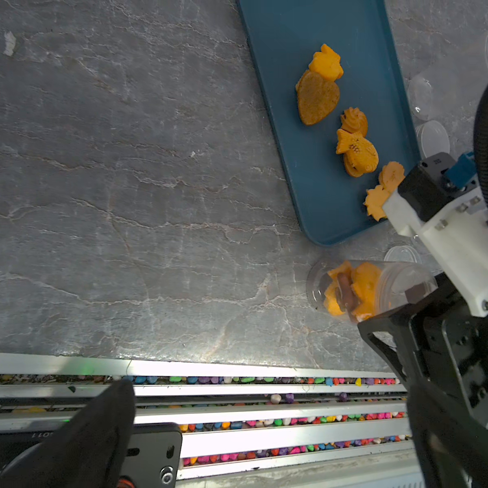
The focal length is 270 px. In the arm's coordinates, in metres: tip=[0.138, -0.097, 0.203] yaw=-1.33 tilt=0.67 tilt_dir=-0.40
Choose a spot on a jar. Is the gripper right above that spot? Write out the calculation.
Jar: pixel (369, 291)
Where the gripper would land: (179, 306)
Error right in the picture ≈ 0.151 m
Error up in the picture ≈ 0.015 m
Picture right, in the arm's axes = (cos(yaw), sin(yaw)) = (cos(-1.33), sin(-1.33)) = (0.238, -0.971)
Picture up, in the arm's axes = (-sin(yaw), cos(yaw)) = (0.971, 0.238)
Move = error right · picture right + error up · picture up = 0.151 · (0.238, -0.971) + 0.015 · (0.971, 0.238) = (0.051, -0.143) m
Goal = tip + move = (0.138, -0.097) + (0.051, -0.143) = (0.189, -0.240) m
Length of the move = √(0.051² + (-0.143)²) = 0.152 m
Lined up (within 0.02 m)? 0.152 ≥ 0.02, so no
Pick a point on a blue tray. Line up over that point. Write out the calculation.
Blue tray: pixel (292, 126)
Where the gripper would land: (179, 306)
Error right in the picture ≈ 0.122 m
Error up in the picture ≈ 0.185 m
Picture right, in the arm's axes = (cos(yaw), sin(yaw)) = (cos(-1.33), sin(-1.33)) = (0.238, -0.971)
Picture up, in the arm's axes = (-sin(yaw), cos(yaw)) = (0.971, 0.238)
Move = error right · picture right + error up · picture up = 0.122 · (0.238, -0.971) + 0.185 · (0.971, 0.238) = (0.209, -0.074) m
Goal = tip + move = (0.138, -0.097) + (0.209, -0.074) = (0.347, -0.171) m
Length of the move = √(0.209² + (-0.074)²) = 0.222 m
Lined up before moving (within 0.02 m)? 0.222 ≥ 0.02, so no
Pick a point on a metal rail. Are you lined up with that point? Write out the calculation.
Metal rail: pixel (251, 391)
Where the gripper would land: (179, 306)
Error right in the picture ≈ 0.077 m
Error up in the picture ≈ -0.092 m
Picture right, in the arm's axes = (cos(yaw), sin(yaw)) = (cos(-1.33), sin(-1.33)) = (0.238, -0.971)
Picture up, in the arm's axes = (-sin(yaw), cos(yaw)) = (0.971, 0.238)
Move = error right · picture right + error up · picture up = 0.077 · (0.238, -0.971) + (-0.092) · (0.971, 0.238) = (-0.071, -0.097) m
Goal = tip + move = (0.138, -0.097) + (-0.071, -0.097) = (0.067, -0.194) m
Length of the move = √((-0.071)² + (-0.097)²) = 0.120 m
Lined up (within 0.02 m)? 0.120 ≥ 0.02, so no
